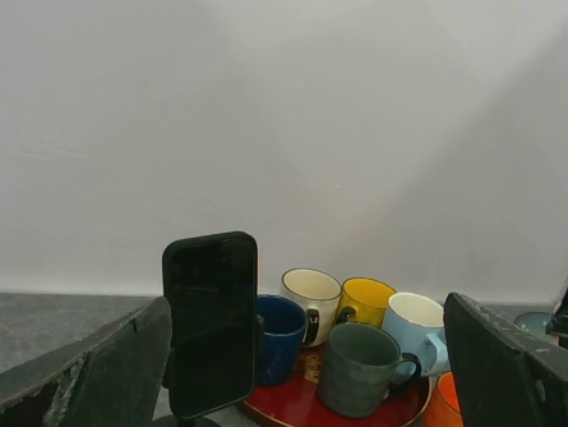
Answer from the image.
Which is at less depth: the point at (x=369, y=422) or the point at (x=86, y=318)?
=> The point at (x=369, y=422).
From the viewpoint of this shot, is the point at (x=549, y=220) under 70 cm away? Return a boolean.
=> False
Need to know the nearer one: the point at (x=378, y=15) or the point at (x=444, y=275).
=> The point at (x=378, y=15) is nearer the lens.
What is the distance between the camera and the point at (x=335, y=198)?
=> Estimated at 82.5 cm.
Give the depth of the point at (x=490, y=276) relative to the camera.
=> It's 97.6 cm away.
